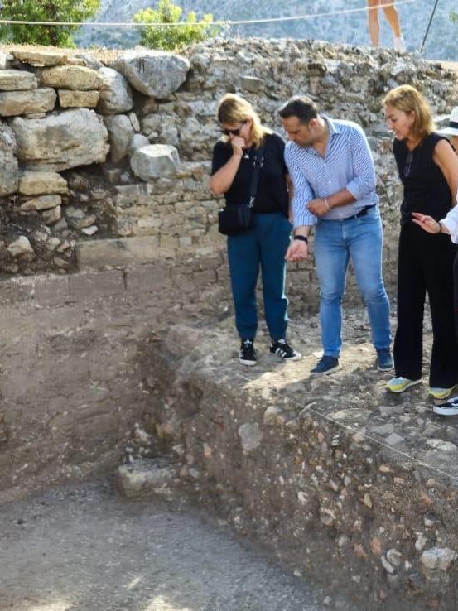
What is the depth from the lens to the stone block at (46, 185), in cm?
562.5
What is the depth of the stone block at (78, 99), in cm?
567.6
